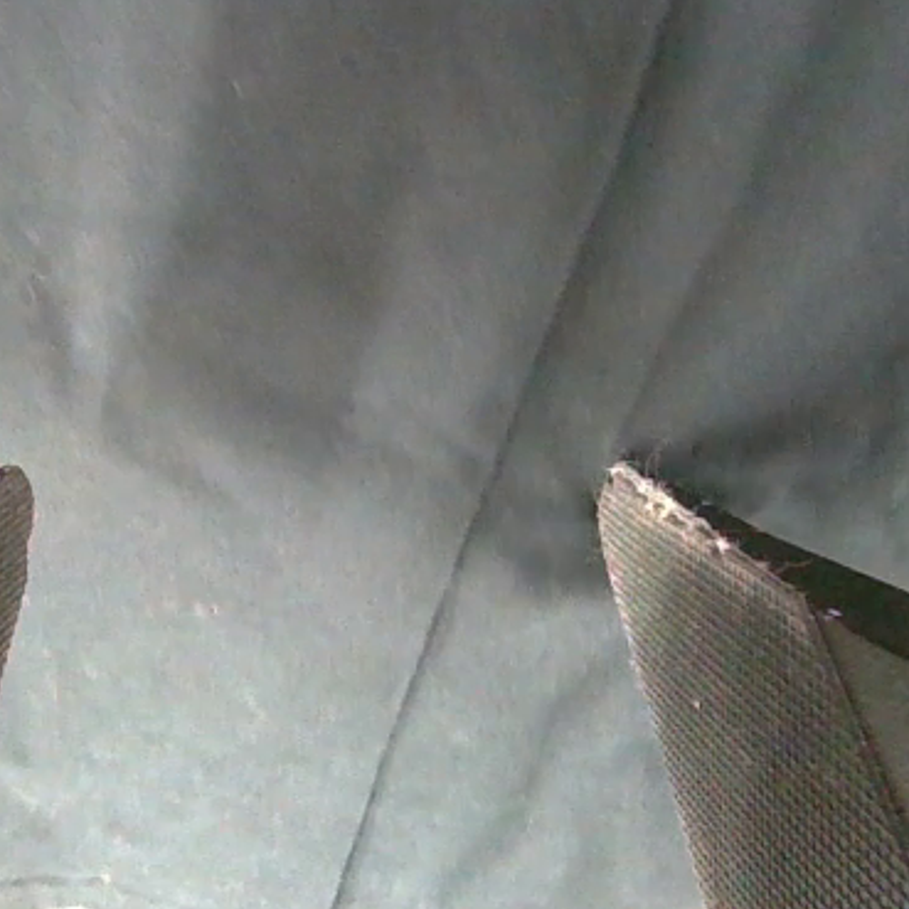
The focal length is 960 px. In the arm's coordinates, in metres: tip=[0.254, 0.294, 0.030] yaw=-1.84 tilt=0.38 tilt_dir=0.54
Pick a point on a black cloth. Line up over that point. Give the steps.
Black cloth: pixel (328, 161)
Where the gripper would land: (336, 448)
Offset right in the picture ~ -0.001 m
Offset up in the picture ~ 0.049 m
Picture right, in the arm's axes = (cos(yaw), sin(yaw)) = (cos(-1.84), sin(-1.84)) = (-0.266, -0.964)
Picture up, in the arm's axes = (-sin(yaw), cos(yaw)) = (0.964, -0.266)
Move = offset right * picture right + offset up * picture up = -0.001 * (-0.266, -0.964) + 0.049 * (0.964, -0.266) = (0.048, -0.012) m
New position = tip + move = (0.254, 0.294) + (0.048, -0.012) = (0.302, 0.282) m
Length of the move = sqrt(0.048**2 + (-0.012)**2) = 0.049 m
Lined up to begin with (within 0.02 m)? 0.049 >= 0.02, so no
